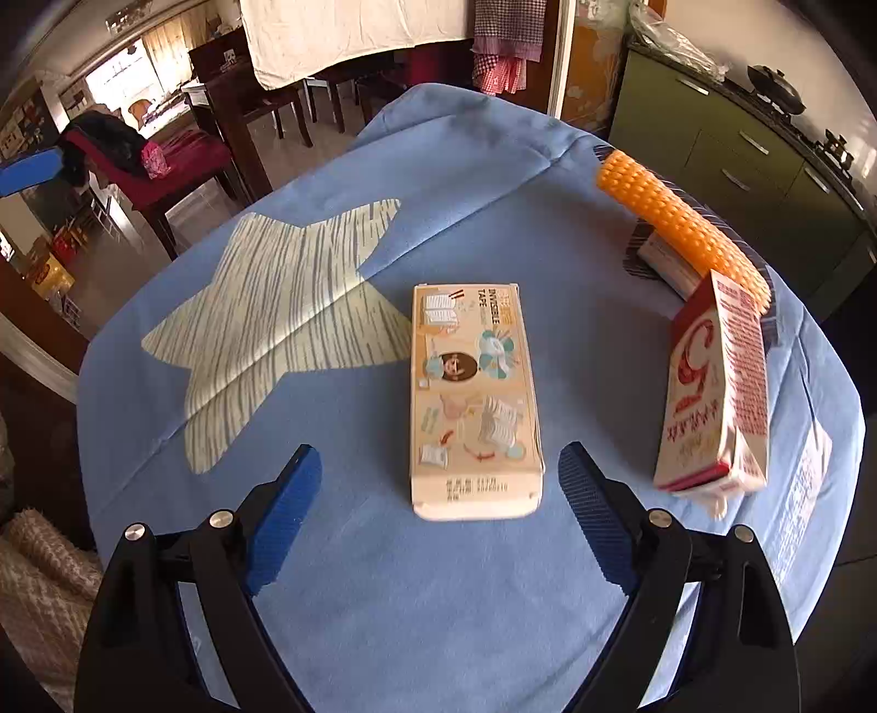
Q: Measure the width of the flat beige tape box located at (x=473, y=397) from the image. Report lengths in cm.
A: Around 6 cm.
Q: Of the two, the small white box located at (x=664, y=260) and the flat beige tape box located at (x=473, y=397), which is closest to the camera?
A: The flat beige tape box.
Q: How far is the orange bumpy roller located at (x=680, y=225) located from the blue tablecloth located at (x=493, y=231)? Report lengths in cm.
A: Around 13 cm.
